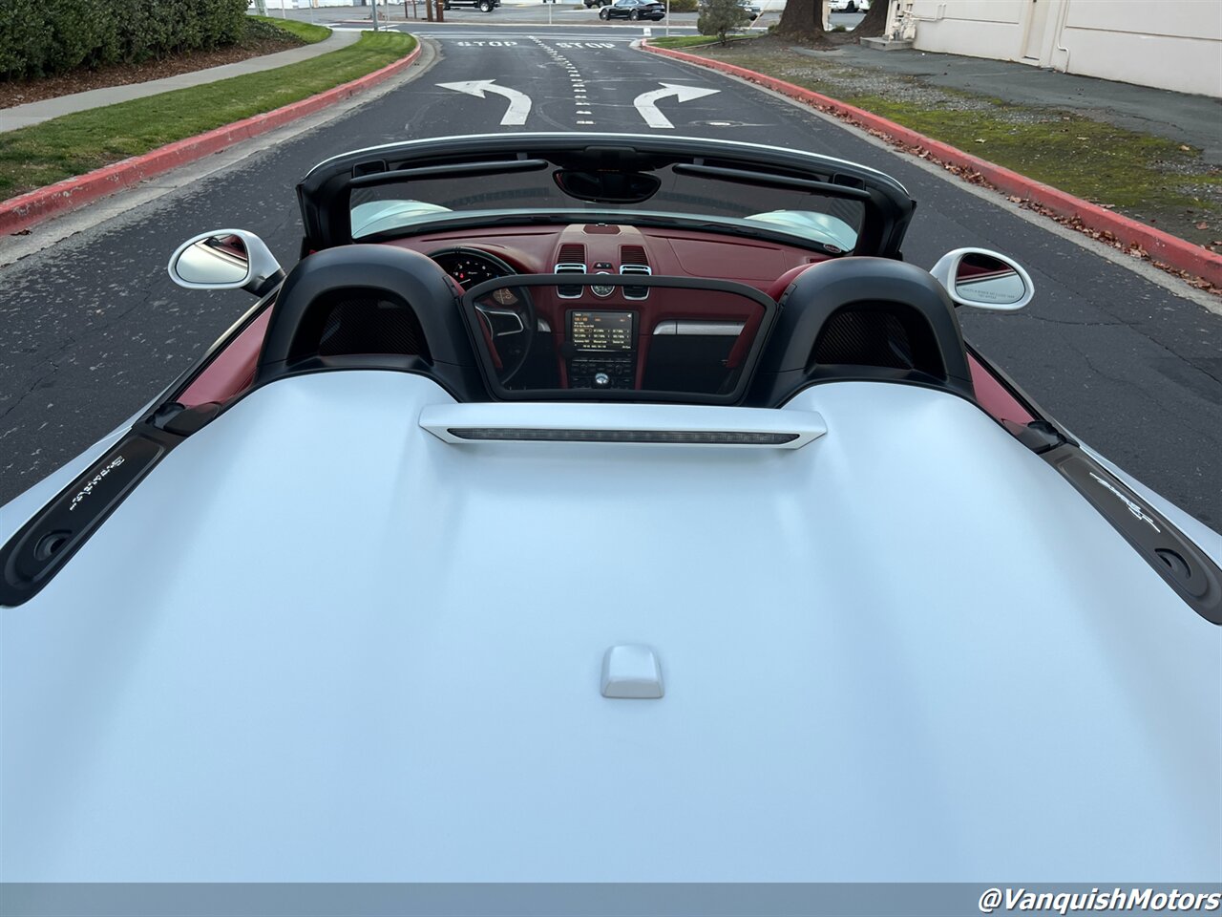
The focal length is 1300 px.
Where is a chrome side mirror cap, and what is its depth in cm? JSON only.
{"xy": [225, 263], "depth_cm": 264.3}
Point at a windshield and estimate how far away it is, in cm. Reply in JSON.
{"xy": [610, 201], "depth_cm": 289.1}
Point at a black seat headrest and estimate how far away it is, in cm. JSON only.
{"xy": [864, 330], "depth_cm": 209.4}
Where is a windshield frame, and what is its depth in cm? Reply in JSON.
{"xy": [600, 153], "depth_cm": 261.2}
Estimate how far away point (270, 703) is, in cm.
159.3
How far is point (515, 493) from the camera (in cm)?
182.4
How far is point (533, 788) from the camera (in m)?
1.54
